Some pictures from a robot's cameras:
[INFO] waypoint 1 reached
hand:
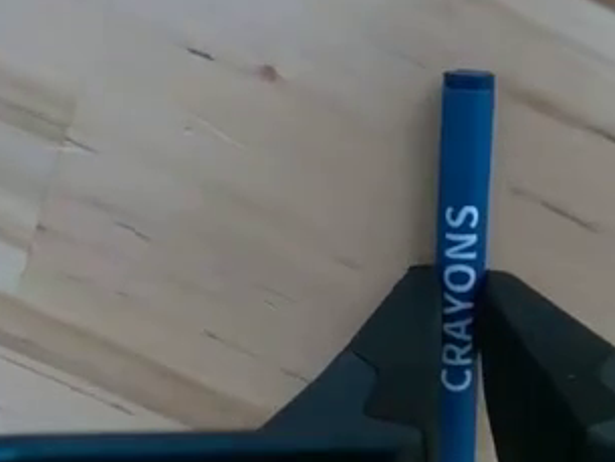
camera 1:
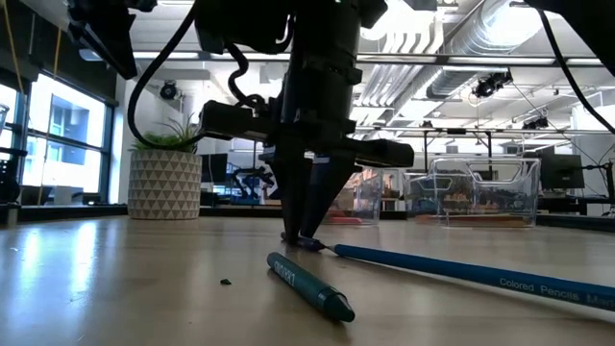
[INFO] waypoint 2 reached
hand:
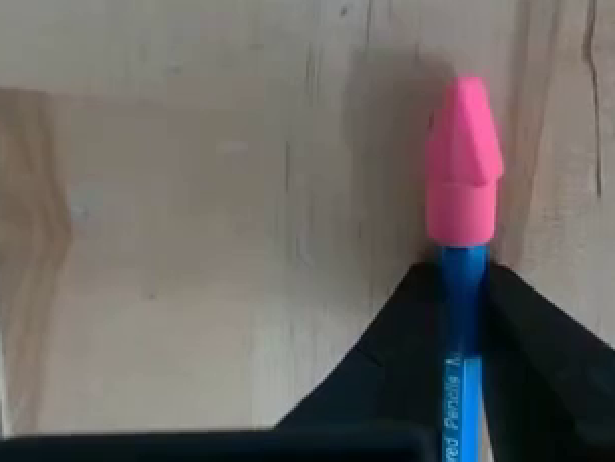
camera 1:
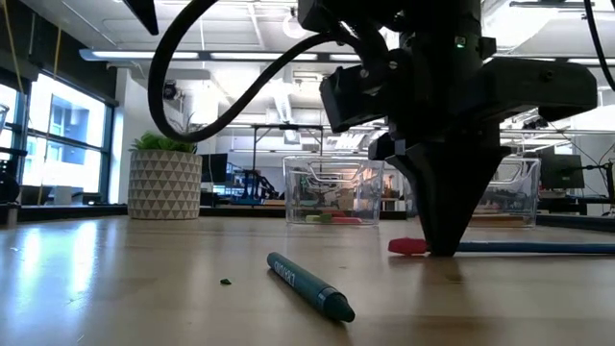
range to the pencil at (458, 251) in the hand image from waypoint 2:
9.5 centimetres
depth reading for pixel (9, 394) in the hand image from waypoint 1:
12.7 centimetres
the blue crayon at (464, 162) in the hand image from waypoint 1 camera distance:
9.2 centimetres
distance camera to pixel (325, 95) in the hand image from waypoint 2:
9.4 centimetres
